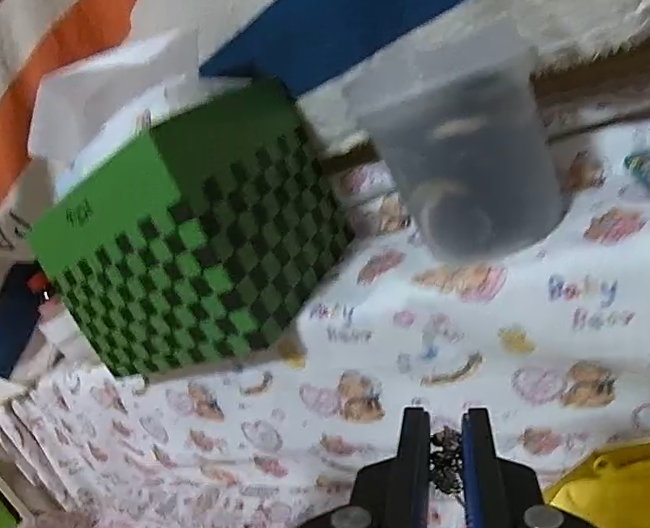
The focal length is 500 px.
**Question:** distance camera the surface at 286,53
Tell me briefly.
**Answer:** Relative to the camera, the surface at 286,53 sits at a depth of 30.4 centimetres.

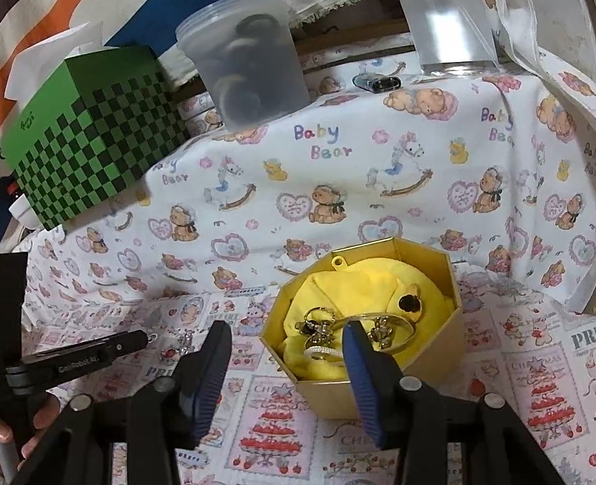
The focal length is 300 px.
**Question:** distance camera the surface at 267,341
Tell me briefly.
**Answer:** Relative to the camera, the surface at 267,341 sits at a depth of 17.1 centimetres.

